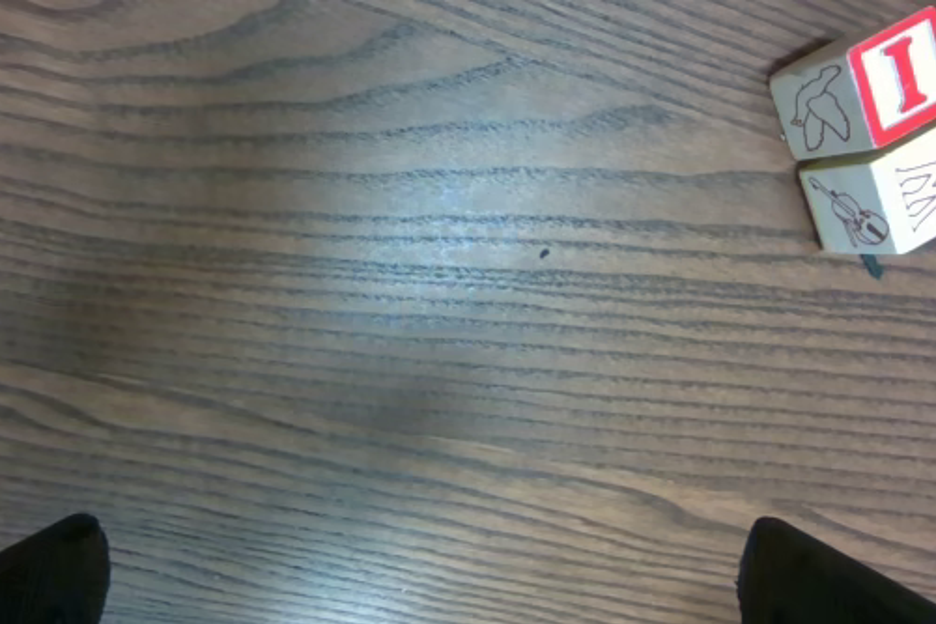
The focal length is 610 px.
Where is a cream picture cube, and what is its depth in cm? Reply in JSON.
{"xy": [890, 187], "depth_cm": 17.6}
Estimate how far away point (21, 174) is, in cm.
16.5
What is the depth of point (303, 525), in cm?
19.6
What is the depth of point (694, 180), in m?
0.20
